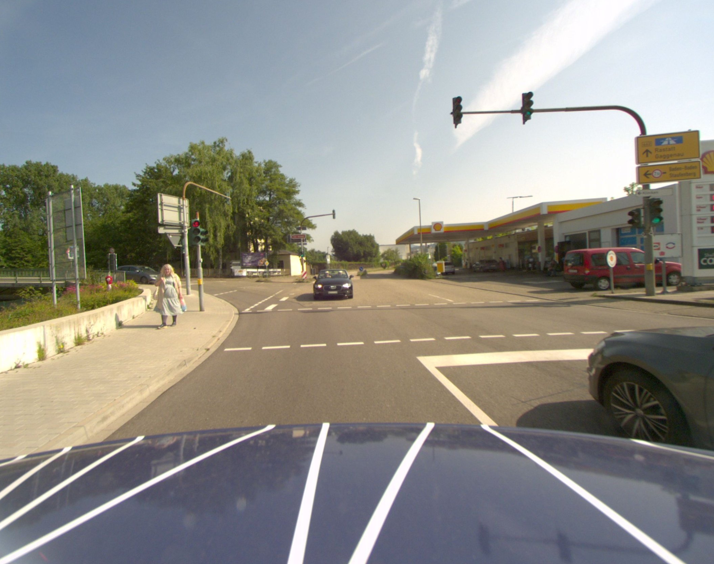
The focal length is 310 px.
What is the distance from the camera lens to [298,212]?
3863 centimetres

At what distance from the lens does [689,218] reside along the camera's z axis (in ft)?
37.9

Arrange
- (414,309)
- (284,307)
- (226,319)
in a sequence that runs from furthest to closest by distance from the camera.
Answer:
(284,307) → (414,309) → (226,319)

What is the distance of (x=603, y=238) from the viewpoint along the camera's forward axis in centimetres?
2005

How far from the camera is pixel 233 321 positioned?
9424 millimetres

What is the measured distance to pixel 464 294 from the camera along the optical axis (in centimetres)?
1497

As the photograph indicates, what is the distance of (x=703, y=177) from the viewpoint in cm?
1077

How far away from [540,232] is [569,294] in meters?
17.6

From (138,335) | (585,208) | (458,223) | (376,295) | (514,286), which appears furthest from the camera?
(458,223)

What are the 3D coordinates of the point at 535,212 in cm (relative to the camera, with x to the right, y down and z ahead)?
(1327, -532, 2471)

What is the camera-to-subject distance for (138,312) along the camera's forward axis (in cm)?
937

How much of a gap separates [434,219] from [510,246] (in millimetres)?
10003

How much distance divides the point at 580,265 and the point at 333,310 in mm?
11100

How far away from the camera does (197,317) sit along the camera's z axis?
9.85 meters

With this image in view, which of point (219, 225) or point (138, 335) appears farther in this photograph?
point (219, 225)

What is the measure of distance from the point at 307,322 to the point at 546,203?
21778 millimetres

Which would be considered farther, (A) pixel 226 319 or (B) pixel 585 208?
(B) pixel 585 208

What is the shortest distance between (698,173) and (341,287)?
12.5 m

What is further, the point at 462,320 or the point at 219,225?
the point at 219,225

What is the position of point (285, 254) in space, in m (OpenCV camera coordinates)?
(-11.03, -4.13, 45.66)

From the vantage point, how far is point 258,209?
1412 inches

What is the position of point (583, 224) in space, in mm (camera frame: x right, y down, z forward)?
(14440, -3753, 21521)

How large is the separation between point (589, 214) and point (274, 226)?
28.2 metres
